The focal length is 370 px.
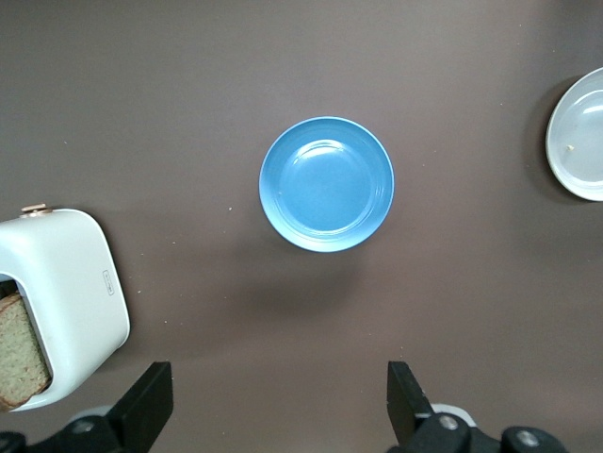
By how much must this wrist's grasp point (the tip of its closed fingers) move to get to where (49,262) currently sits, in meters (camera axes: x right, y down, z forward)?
(-0.289, -0.024, 0.260)

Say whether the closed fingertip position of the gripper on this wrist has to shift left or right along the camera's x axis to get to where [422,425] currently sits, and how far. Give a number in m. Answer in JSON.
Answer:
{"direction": "right", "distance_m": 0.045}

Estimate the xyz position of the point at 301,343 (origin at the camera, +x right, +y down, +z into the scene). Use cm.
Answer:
(-0.6, 18.9, 60.9)

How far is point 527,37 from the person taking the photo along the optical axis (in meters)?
0.53

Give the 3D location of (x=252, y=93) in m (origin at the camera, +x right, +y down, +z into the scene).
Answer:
(-0.077, -0.199, 0.533)

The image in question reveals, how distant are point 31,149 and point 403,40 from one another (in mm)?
570

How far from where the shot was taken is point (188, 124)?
1.762ft

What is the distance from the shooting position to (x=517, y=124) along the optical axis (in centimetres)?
55.6

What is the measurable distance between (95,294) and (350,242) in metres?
0.37

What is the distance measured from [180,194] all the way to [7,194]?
0.26m

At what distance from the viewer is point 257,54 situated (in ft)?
1.72

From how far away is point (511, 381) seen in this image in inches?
25.05

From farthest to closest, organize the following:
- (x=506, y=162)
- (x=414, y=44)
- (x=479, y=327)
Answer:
(x=479, y=327)
(x=506, y=162)
(x=414, y=44)

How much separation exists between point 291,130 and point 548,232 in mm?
446

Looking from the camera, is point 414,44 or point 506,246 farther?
point 506,246

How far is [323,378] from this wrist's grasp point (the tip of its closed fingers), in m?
0.50

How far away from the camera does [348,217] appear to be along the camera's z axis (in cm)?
56.2

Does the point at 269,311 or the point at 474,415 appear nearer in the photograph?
the point at 269,311

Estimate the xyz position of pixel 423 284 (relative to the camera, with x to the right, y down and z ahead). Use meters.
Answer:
(0.195, 0.089, 0.598)

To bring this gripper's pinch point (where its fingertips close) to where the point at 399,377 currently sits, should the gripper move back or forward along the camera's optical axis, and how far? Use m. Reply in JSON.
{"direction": "back", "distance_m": 0.031}

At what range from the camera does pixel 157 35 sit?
0.51 m

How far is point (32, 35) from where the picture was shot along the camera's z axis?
508mm

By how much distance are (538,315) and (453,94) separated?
39.5 centimetres

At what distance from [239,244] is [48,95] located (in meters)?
0.35

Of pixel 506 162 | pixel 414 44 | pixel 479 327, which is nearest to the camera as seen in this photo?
pixel 414 44

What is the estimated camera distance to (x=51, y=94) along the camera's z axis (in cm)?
52.3

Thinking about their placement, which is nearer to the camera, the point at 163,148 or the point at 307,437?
the point at 163,148
